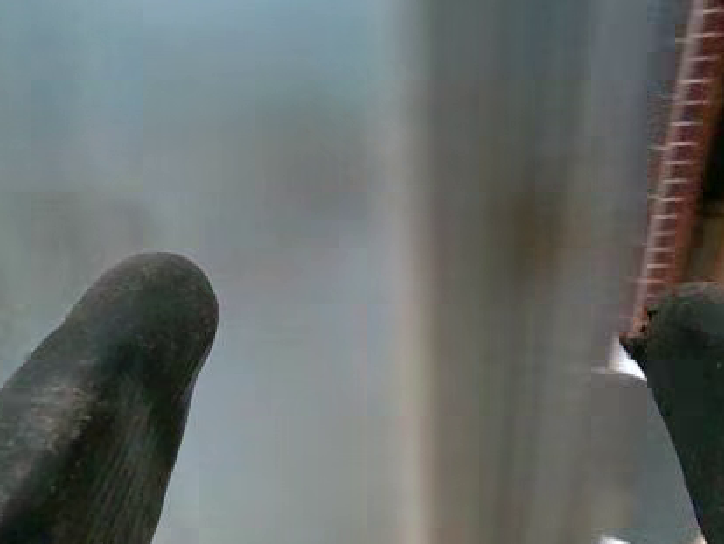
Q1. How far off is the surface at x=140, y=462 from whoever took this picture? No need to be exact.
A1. 8 cm.

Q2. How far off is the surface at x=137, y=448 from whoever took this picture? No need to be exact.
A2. 7 cm.

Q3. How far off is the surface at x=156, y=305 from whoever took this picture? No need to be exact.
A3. 8 cm.

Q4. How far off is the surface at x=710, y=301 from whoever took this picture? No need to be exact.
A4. 8 cm.

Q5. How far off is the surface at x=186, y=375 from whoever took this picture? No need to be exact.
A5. 9 cm.

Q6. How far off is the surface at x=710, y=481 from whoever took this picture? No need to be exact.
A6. 8 cm.

